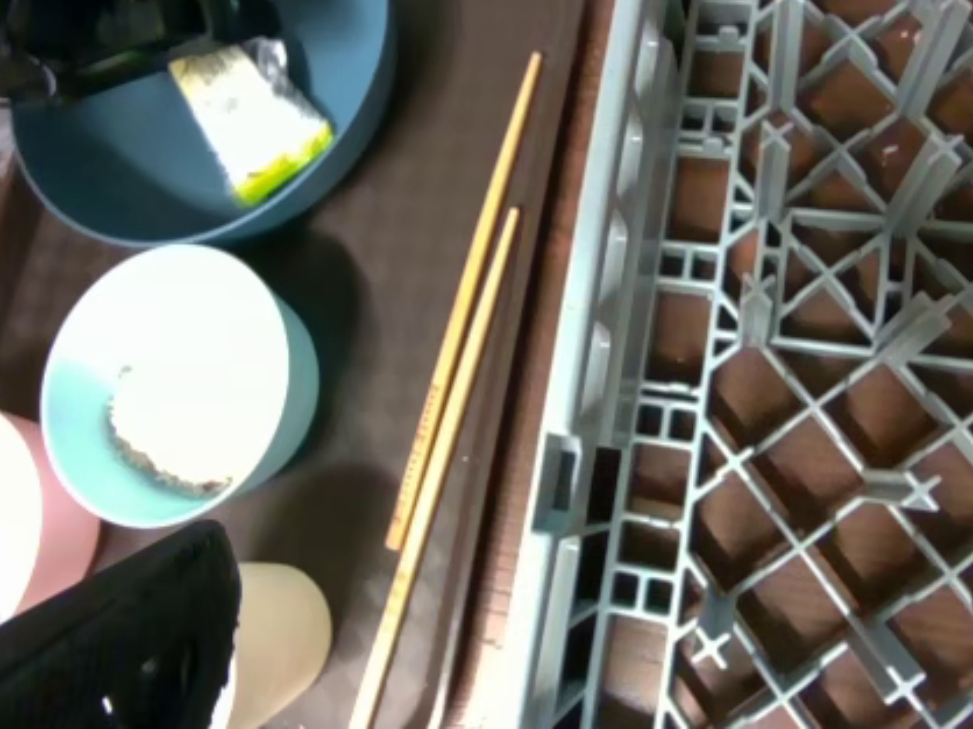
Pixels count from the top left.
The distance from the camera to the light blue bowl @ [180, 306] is 359 millimeters.
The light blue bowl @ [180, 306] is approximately 119 millimeters in width.
